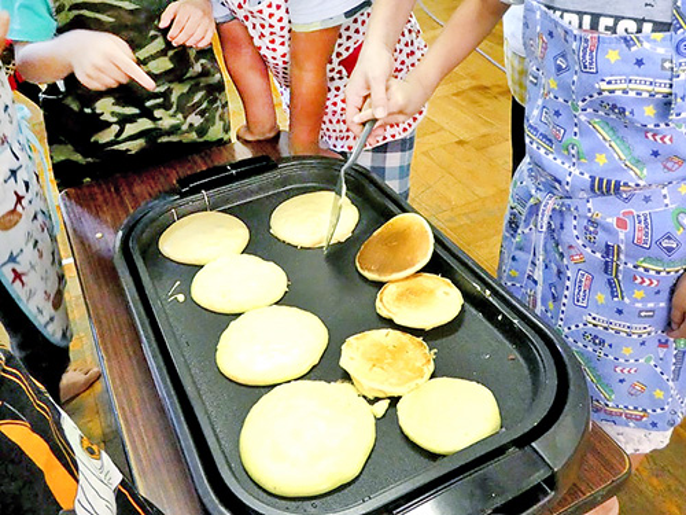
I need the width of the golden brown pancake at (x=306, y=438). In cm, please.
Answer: About 11.9 cm
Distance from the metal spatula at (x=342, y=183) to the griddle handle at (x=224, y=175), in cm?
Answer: About 14.5 cm
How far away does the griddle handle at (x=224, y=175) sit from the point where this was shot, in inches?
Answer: About 42.6 in
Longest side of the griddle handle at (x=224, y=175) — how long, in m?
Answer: About 0.113 m
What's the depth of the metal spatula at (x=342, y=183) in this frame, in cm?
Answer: About 102.2 cm
